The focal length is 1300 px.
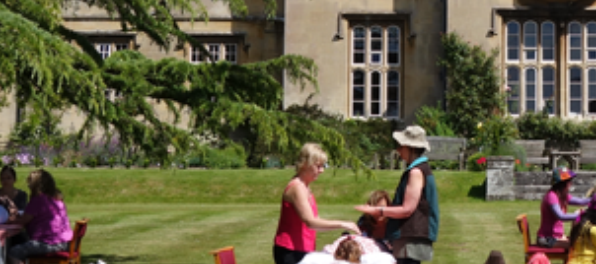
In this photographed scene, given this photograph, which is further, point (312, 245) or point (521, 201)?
point (521, 201)

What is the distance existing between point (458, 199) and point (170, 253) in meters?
8.05

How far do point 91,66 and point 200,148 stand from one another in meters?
2.29

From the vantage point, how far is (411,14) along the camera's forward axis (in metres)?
30.1

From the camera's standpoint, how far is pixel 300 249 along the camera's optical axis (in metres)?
9.31

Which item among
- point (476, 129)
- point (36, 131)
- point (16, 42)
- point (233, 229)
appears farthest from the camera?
point (476, 129)

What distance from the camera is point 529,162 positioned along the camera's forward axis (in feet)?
85.7

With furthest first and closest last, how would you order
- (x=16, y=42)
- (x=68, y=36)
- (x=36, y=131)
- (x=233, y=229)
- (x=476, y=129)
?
(x=476, y=129) → (x=233, y=229) → (x=68, y=36) → (x=36, y=131) → (x=16, y=42)

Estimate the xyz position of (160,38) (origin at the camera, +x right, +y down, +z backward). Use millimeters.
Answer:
(-1384, -959, -13505)

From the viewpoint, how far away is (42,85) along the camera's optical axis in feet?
32.0

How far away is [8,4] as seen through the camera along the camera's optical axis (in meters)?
11.0

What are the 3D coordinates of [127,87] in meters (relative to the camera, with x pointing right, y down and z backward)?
(-1.48, -0.39, -11.69)

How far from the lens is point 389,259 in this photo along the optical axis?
9073mm

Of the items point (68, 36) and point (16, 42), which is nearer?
point (16, 42)

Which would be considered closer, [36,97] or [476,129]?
[36,97]

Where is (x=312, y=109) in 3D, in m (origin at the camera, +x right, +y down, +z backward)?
(0.33, -0.50, -28.54)

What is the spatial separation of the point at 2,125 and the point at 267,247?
60.2ft

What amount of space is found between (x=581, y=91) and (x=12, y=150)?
1282 cm

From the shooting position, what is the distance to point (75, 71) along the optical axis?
9247 mm

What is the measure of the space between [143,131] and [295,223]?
2.91 m

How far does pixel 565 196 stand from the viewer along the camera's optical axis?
12561 millimetres

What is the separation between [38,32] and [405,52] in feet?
71.1

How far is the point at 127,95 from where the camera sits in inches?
466
